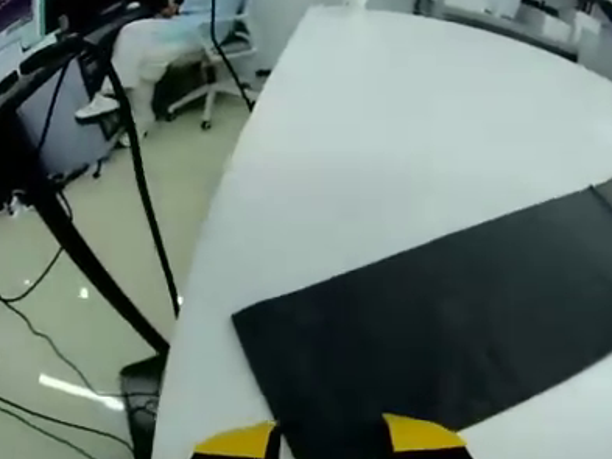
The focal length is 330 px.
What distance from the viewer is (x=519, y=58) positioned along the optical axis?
1.852ft

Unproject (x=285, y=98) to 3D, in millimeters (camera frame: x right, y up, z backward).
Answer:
(-23, 136, -326)

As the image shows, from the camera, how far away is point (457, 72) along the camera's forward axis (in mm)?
413

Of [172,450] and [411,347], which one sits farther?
[411,347]

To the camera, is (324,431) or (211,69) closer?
(324,431)

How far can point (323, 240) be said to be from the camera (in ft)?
0.631

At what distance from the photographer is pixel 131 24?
1345 millimetres

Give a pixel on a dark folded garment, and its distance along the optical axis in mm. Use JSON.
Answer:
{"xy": [455, 321], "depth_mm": 151}

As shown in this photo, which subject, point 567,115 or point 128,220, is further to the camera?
point 128,220

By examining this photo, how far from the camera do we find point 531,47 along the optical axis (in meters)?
0.724

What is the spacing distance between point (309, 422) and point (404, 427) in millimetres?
48

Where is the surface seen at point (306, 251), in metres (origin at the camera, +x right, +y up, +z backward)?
(0.000, -0.012, -0.187)

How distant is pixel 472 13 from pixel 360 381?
7.231 ft

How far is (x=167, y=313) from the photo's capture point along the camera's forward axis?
102.5 centimetres

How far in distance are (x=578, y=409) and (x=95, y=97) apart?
196.1 centimetres

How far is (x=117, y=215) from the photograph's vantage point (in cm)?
136.6

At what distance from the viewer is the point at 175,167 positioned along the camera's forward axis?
157.2 centimetres

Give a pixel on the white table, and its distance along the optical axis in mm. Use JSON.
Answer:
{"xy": [424, 115], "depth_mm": 303}

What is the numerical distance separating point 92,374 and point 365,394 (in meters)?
1.125
